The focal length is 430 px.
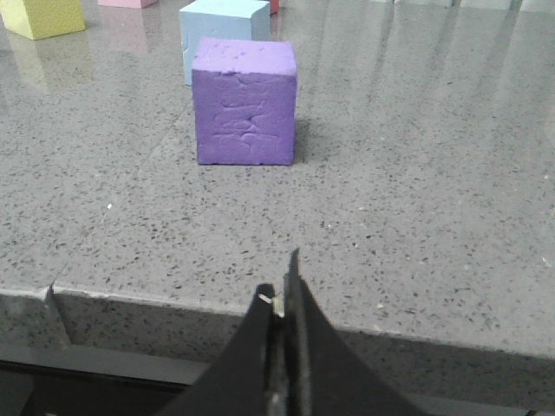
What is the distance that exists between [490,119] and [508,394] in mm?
222

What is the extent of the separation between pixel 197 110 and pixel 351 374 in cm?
19.7

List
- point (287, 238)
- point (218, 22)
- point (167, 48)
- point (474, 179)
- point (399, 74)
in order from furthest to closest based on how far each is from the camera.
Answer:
point (167, 48) > point (399, 74) > point (218, 22) > point (474, 179) > point (287, 238)

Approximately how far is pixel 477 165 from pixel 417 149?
0.038 meters

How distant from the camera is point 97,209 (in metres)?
0.225

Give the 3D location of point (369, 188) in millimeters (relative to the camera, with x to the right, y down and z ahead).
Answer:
(56, -5, 249)

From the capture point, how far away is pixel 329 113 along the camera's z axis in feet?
1.091

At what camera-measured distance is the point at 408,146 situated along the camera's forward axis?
0.293 metres

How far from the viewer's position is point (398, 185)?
25.3 centimetres

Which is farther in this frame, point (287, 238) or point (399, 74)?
point (399, 74)

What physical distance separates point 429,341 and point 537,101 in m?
0.290

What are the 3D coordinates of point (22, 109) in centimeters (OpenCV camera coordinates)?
(-18.4, -6.5, 31.6)

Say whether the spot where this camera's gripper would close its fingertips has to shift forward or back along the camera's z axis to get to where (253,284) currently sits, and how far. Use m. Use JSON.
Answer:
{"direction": "forward", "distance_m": 0.069}

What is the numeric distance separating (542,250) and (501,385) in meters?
0.073

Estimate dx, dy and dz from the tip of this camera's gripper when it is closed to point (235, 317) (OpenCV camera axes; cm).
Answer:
(-1.9, 1.7, 5.9)

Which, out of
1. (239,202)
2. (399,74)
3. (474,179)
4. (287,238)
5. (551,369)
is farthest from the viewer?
(399,74)

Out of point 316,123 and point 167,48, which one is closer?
point 316,123

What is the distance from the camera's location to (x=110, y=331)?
0.189 metres

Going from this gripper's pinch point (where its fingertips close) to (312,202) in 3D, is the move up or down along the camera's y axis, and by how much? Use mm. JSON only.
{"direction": "up", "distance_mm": 29}

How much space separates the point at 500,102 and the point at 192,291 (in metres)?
0.310

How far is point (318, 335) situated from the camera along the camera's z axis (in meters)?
0.085

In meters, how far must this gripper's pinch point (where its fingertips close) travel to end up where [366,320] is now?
0.068

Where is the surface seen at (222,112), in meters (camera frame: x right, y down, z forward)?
(-0.030, -0.049, 0.244)

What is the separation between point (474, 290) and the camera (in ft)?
0.614

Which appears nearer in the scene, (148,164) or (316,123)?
(148,164)

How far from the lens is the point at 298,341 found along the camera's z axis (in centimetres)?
8.3

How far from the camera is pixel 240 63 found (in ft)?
0.796
